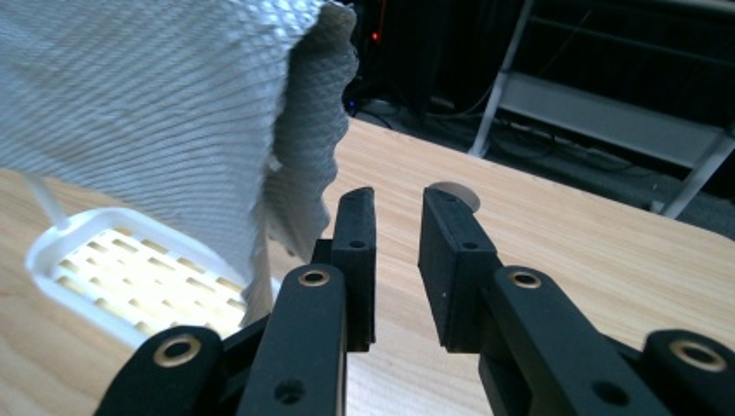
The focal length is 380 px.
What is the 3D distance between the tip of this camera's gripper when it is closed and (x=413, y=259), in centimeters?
17.1

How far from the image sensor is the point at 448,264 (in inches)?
3.09

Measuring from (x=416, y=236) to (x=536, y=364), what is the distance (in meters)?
0.246

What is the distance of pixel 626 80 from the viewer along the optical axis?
1.526 m

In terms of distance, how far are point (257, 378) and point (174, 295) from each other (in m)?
0.199

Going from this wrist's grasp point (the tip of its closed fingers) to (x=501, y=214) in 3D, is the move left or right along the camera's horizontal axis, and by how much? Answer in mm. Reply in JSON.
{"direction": "right", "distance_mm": 110}

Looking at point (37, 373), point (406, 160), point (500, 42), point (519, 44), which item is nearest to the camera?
point (37, 373)

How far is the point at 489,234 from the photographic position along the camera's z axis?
1.010 feet

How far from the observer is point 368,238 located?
0.080m

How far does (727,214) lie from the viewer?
1.522 metres

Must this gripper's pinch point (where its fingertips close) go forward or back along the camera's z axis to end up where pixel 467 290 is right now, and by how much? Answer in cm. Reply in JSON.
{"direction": "back", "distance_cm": 3.6}

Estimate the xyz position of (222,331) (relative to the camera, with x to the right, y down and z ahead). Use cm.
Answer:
(-7.9, 6.8, 20.5)

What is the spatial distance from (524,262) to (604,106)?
1324mm

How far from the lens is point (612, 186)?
158.7 centimetres

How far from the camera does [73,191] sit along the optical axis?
11.64 inches

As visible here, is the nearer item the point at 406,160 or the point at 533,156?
the point at 406,160

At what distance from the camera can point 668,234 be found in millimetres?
333

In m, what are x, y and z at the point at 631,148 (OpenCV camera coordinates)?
(0.956, -0.215, 1.349)

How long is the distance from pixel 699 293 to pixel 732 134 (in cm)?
128.7

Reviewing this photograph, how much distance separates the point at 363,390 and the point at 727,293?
0.290m

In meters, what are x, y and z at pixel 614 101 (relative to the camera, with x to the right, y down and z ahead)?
(0.874, -0.375, 1.320)

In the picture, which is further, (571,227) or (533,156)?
(533,156)

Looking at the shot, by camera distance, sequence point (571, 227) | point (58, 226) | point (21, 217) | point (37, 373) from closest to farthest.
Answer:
point (37, 373) < point (58, 226) < point (21, 217) < point (571, 227)

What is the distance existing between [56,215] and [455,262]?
0.250 metres

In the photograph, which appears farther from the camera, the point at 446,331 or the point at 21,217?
the point at 21,217

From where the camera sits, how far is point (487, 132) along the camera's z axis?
1.543 m

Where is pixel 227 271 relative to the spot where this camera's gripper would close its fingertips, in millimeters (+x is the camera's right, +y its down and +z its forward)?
(-95, 33, 120)
